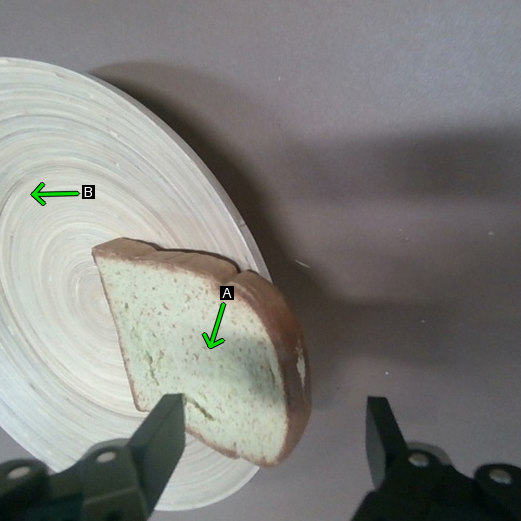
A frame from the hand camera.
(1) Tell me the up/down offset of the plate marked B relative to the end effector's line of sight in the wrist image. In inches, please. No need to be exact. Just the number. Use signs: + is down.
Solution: -4
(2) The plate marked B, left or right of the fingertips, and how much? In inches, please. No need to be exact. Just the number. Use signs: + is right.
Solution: -7
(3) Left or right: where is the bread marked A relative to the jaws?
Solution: left
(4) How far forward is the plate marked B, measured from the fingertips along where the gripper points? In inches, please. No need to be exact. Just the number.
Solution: 5
